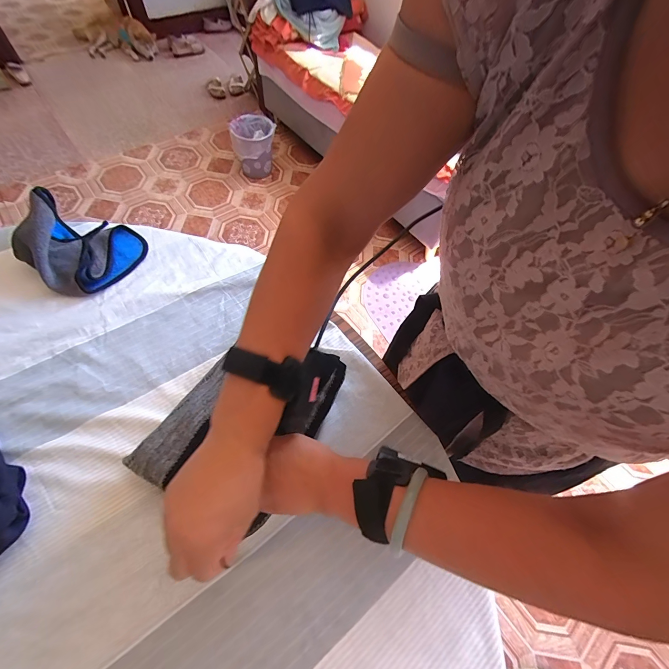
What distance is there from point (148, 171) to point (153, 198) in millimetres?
232

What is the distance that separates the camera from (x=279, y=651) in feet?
1.005

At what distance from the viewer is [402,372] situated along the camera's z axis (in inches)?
22.80

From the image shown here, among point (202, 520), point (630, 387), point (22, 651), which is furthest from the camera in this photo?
point (22, 651)

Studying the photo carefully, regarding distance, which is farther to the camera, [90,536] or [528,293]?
[90,536]

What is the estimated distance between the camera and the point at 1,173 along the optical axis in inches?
67.00

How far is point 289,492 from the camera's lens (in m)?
0.294

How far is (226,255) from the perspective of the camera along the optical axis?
1.758ft

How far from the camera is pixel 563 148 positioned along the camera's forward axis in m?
0.165

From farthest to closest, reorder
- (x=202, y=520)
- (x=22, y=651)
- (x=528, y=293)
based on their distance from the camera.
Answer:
(x=22, y=651), (x=202, y=520), (x=528, y=293)

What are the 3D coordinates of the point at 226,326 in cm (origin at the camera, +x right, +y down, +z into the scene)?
(-15.8, -1.1, 47.2)

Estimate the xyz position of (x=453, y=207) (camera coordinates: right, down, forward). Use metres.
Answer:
(0.083, -0.088, 0.226)

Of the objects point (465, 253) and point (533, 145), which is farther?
point (465, 253)

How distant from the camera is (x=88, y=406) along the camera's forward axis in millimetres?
398

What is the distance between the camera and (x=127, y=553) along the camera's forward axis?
33.3 cm

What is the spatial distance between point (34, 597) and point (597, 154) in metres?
0.563

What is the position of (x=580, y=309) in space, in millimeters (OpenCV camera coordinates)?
(145, -15, 190)

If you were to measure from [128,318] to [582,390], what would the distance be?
0.522m

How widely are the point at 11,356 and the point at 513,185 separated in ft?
1.928

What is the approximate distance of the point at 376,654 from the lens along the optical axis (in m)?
0.313

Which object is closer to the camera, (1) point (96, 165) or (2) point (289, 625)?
(2) point (289, 625)

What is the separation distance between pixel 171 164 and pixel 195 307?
176.8 centimetres

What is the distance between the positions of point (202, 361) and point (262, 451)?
21.9 centimetres
